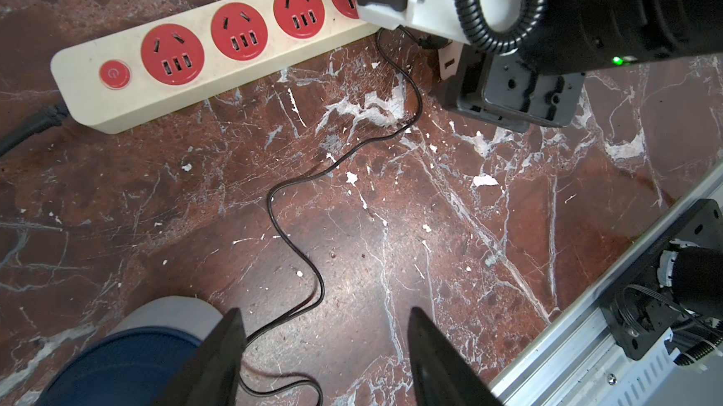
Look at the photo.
Query: I want to know the distance between the gripper fingertips and the power strip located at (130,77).
[A] 7 inches [B] 14 inches
Result: [A]
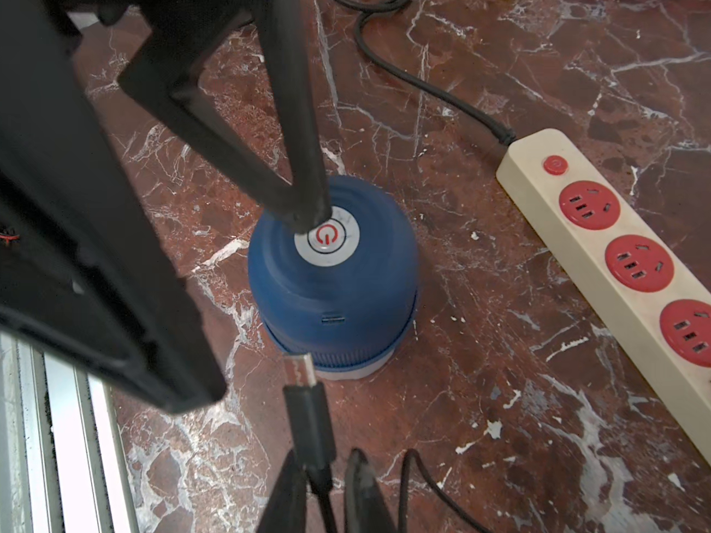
Query: I want to know the distance between the gripper fingertips and the power strip.
[A] 9 inches [B] 5 inches
Result: [A]
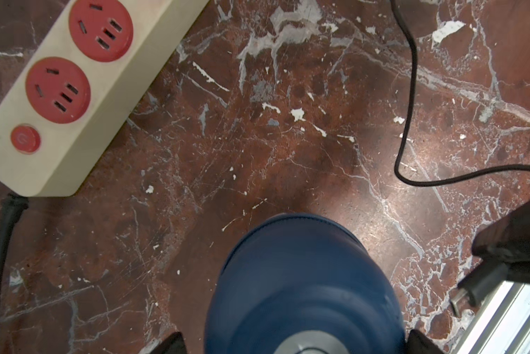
Query: I want to know the distance between the gripper fingertips and the power strip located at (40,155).
[A] 11 inches [B] 7 inches [C] 5 inches
Result: [B]
